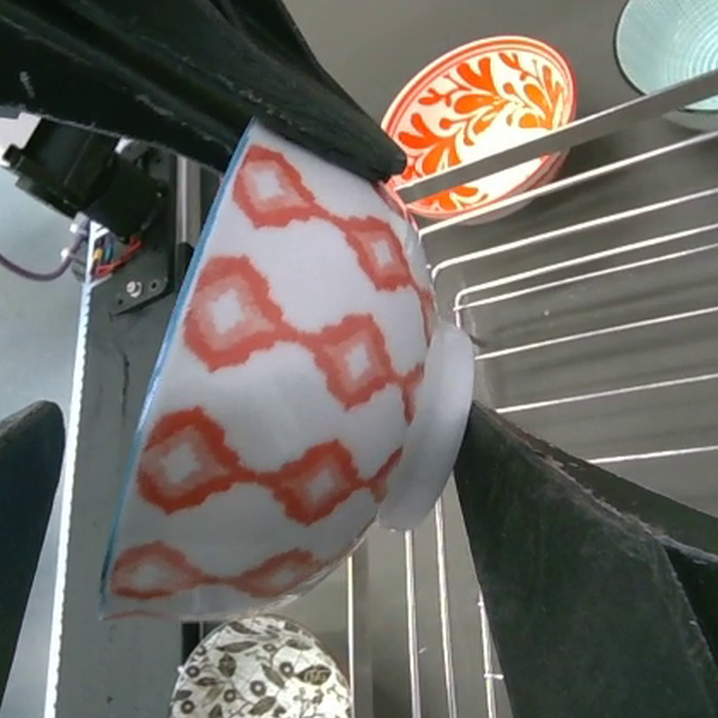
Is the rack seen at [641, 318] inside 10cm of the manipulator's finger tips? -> no
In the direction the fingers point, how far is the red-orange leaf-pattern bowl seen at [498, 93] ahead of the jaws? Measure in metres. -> Looks like 0.282m.
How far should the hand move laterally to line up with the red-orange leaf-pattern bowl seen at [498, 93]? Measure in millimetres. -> Best guess: 140mm right.
